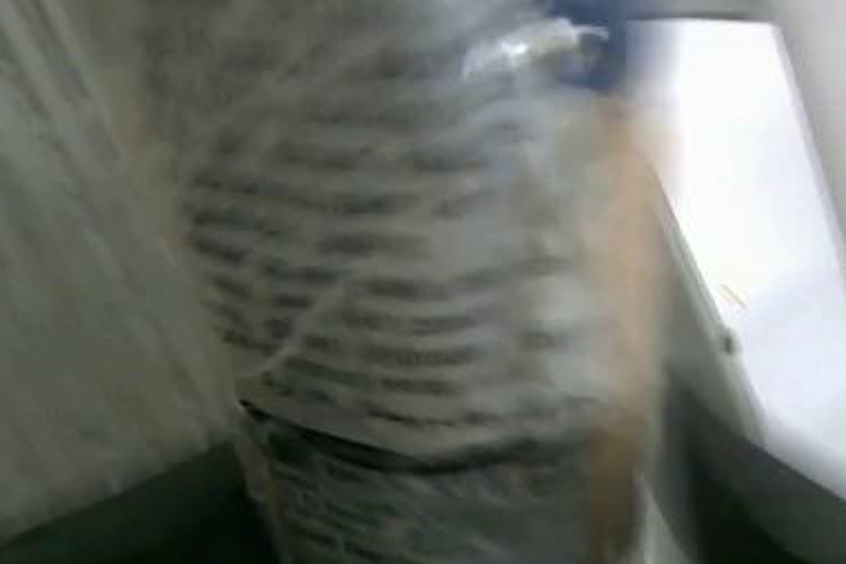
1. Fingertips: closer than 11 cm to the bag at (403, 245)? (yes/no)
yes
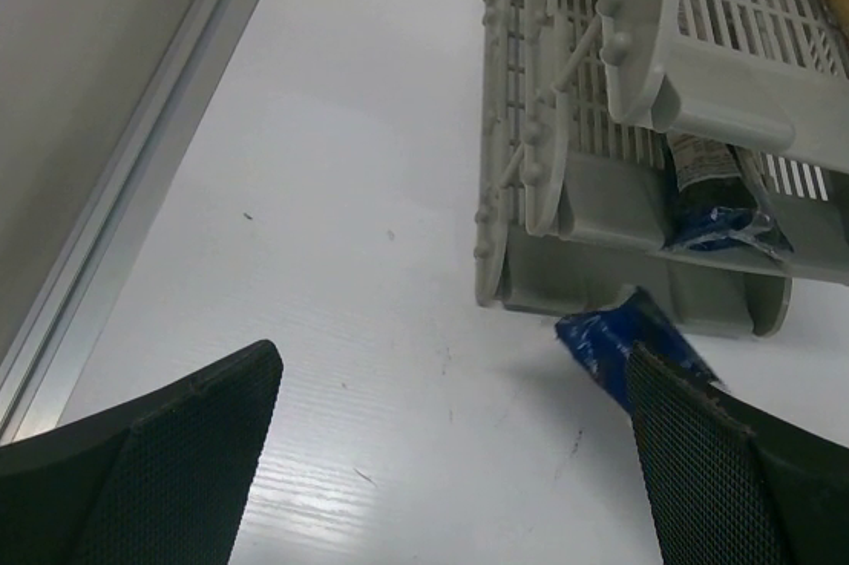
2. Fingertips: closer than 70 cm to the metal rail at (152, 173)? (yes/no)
yes
